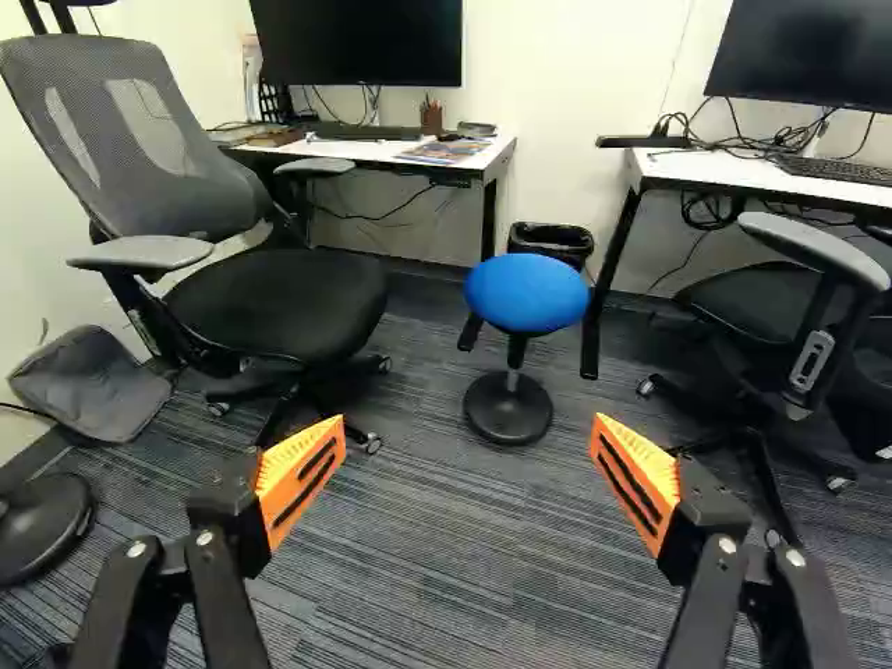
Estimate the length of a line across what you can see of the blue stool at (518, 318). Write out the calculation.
True span ~ 59.6 cm
Edges: (482, 436), (538, 255)
Span in pixels = sqrt((538 - 482)**2 + (436 - 255)**2) = 189 px
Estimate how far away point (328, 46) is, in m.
1.186
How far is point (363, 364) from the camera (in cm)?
134.3
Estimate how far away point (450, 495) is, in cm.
100.9
